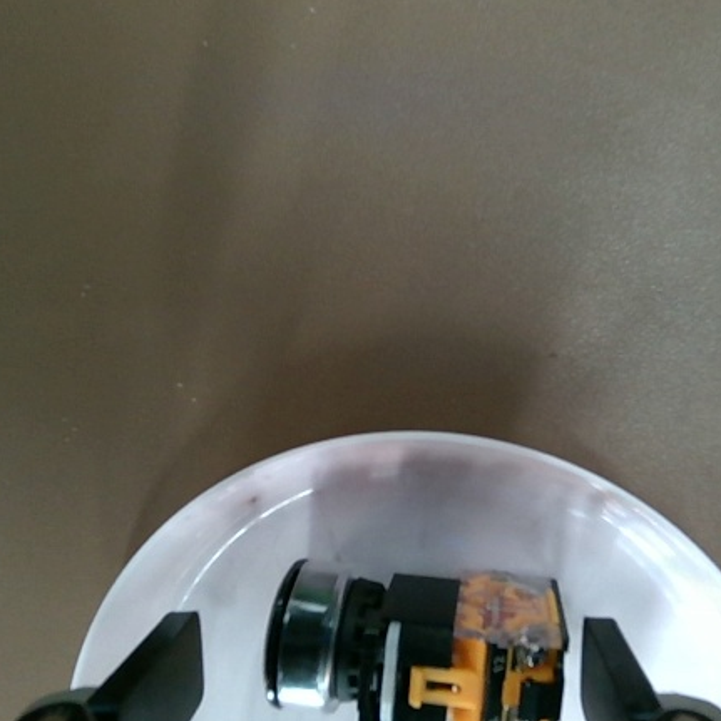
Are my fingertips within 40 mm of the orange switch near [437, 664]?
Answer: Yes.
